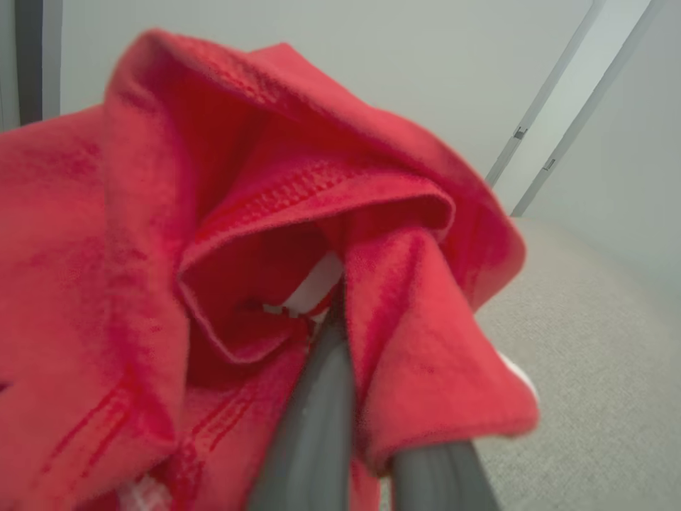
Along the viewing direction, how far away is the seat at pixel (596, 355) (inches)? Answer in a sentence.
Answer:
The camera is 11.6 inches from the seat at pixel (596, 355).
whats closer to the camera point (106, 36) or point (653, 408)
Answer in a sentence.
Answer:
The closer one is point (653, 408).
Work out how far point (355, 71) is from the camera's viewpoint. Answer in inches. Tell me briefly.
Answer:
Close to 24.7 inches.
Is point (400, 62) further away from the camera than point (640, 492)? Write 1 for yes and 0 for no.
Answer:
1
